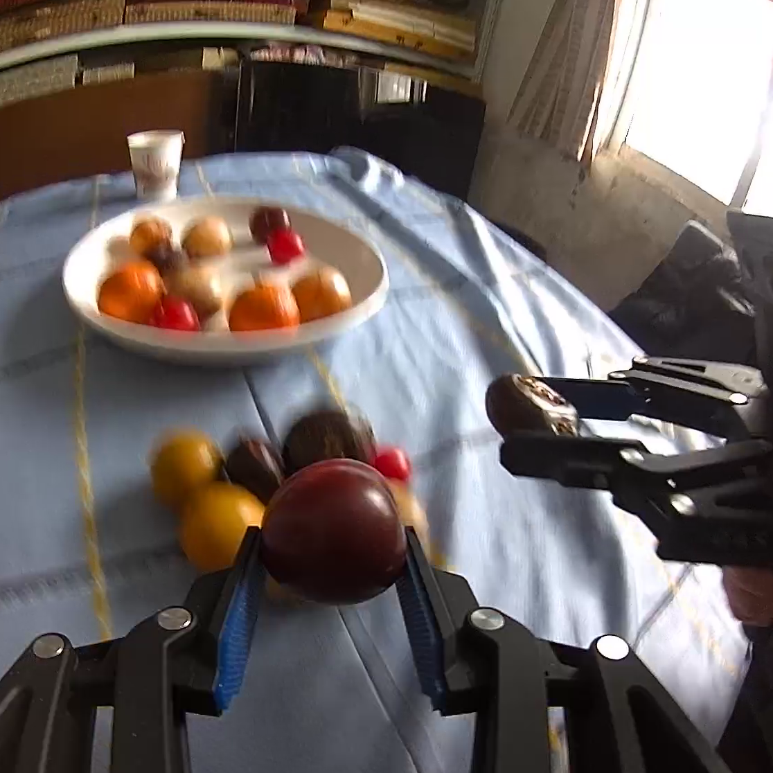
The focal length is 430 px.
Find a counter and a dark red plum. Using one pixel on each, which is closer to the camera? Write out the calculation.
Counter: pixel (474, 338), depth ≈ 33.5 cm
Dark red plum: pixel (334, 532), depth ≈ 9.4 cm
Comparison: 9.4 < 33.5
Closer to the camera: dark red plum
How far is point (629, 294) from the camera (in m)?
1.130
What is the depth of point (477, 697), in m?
0.063
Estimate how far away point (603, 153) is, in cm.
102.3
